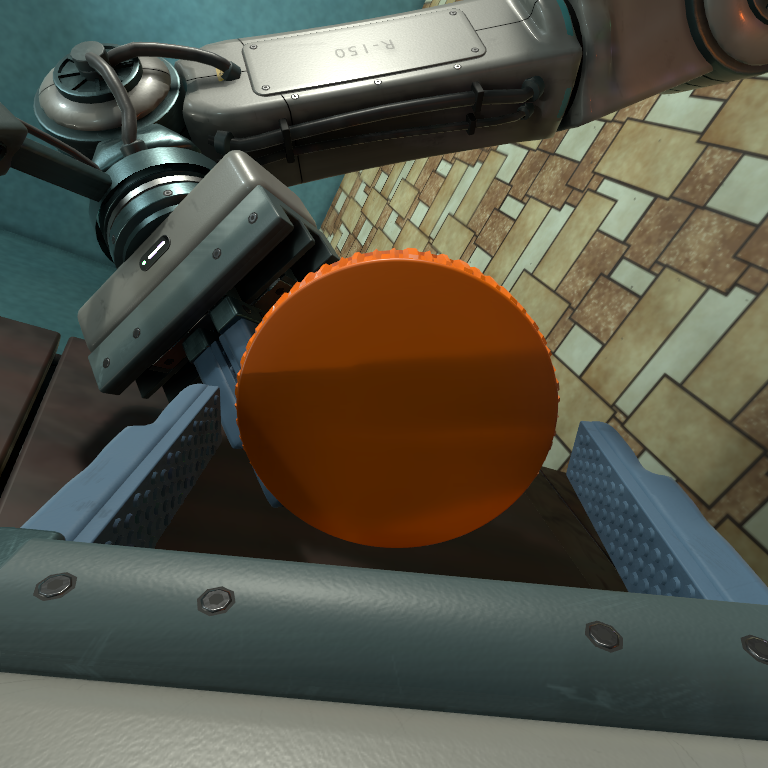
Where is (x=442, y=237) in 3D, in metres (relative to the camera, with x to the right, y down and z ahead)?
(0.127, -0.318, 1.124)

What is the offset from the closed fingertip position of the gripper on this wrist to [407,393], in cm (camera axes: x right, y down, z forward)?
(0.3, -1.2, 0.1)

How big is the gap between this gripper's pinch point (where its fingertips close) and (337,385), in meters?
0.024

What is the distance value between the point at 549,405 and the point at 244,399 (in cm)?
9.7

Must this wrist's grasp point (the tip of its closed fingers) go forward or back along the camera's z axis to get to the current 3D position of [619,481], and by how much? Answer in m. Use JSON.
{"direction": "back", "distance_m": 0.033}

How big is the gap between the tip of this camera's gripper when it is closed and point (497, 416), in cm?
3.3

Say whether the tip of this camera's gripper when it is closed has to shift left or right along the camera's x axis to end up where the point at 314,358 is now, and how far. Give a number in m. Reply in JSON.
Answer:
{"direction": "left", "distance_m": 0.026}

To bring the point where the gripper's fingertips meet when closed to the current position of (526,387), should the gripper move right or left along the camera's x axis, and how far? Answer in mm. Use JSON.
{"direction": "right", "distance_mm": 40}

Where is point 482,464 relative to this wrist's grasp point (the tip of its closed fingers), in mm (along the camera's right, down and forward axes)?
(29, 12, 11)

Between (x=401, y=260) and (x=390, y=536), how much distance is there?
9.8 centimetres

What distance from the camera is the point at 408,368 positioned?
161 millimetres

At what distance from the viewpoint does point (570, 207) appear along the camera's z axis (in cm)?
81.2

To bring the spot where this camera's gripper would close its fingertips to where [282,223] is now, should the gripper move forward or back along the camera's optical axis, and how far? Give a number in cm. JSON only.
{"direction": "forward", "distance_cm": 3.3}

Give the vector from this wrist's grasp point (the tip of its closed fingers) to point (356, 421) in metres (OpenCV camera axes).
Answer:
(-0.013, -0.003, 0.005)

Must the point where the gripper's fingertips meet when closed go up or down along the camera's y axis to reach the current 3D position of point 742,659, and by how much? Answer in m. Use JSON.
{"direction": "down", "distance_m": 0.020}

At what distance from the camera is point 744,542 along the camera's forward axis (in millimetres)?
489

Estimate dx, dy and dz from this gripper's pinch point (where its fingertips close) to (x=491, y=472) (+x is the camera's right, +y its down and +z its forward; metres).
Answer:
(0.032, 0.015, 0.012)

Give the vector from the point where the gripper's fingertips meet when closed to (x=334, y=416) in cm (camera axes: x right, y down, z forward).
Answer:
(-2.0, -0.4, 0.4)

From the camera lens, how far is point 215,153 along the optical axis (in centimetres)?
27.1
